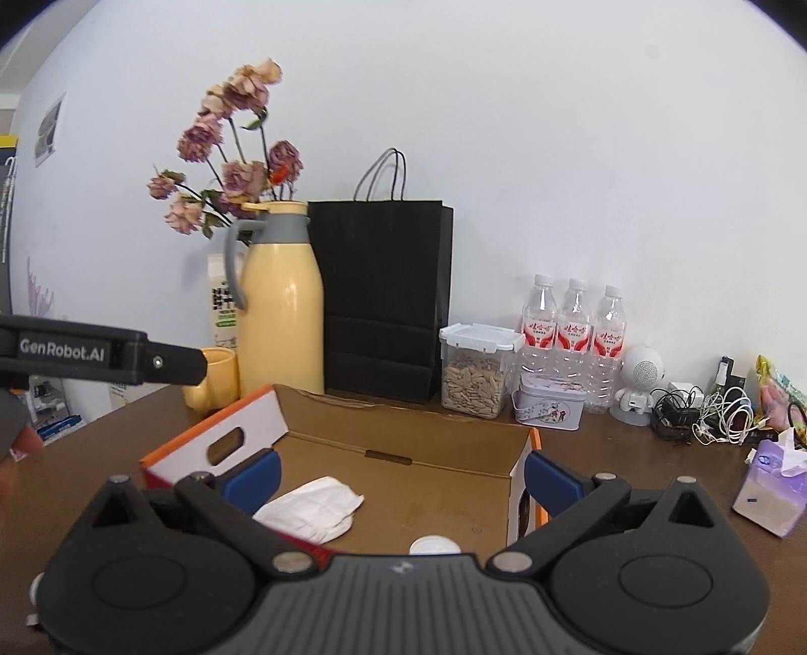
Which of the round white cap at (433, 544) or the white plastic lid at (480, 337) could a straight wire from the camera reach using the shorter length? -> the round white cap
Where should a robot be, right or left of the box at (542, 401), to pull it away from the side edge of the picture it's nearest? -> left
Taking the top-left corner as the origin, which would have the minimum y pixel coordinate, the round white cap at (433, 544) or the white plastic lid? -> the white plastic lid
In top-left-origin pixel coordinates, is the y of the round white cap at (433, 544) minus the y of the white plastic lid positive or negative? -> positive
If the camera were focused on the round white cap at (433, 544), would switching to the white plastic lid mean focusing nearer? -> no
